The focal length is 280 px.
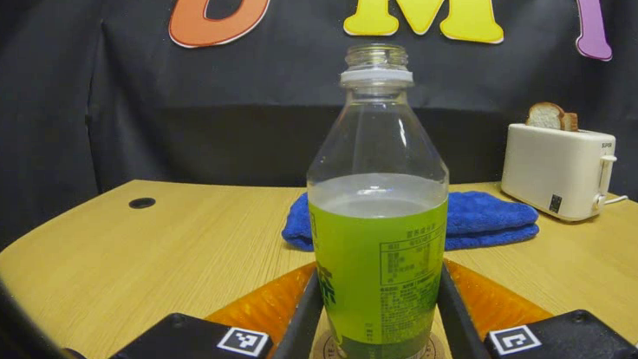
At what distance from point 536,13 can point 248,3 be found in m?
0.594

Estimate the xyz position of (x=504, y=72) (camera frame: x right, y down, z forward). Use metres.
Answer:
(0.332, -0.222, 0.388)

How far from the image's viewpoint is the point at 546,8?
0.325 meters

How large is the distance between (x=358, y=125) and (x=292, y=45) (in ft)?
1.379

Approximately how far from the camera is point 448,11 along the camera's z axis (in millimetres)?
370

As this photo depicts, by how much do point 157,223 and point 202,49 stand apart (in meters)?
0.368

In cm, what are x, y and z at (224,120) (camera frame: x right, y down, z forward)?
(-18.0, -11.8, 48.8)

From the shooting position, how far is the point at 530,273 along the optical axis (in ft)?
0.674

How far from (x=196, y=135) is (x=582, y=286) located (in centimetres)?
64.0

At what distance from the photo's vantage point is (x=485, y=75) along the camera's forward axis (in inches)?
15.56

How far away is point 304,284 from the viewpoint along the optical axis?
0.123 meters

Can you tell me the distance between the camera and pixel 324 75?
1.439ft

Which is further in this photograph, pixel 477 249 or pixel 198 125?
pixel 198 125

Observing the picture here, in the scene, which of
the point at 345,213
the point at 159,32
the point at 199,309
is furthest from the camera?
the point at 159,32

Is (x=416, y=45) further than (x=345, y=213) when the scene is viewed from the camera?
Yes

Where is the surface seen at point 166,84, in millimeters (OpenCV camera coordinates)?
(-328, -207, 484)

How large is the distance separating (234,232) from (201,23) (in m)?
0.461

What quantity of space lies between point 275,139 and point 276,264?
0.277 metres

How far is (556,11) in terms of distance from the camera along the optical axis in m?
0.321

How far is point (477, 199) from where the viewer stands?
0.326 meters

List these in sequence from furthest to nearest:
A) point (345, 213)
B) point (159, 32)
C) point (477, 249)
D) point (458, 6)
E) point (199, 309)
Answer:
point (159, 32) > point (458, 6) > point (477, 249) > point (199, 309) > point (345, 213)

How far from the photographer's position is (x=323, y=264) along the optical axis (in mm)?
108
